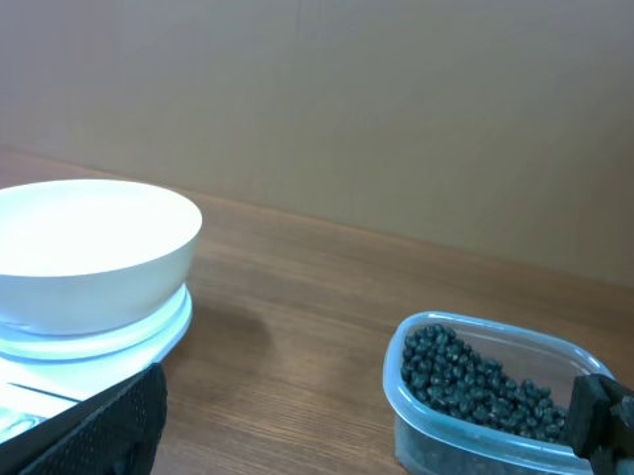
TCP to the tub at (406, 397), side/vertical/depth components? Answer in metres.
=> right: 0.018 m, down: 0.120 m, forward: 0.118 m
distance gripper fingertips→the bowl at (77, 251)? Answer in metres.
=> about 0.385 m
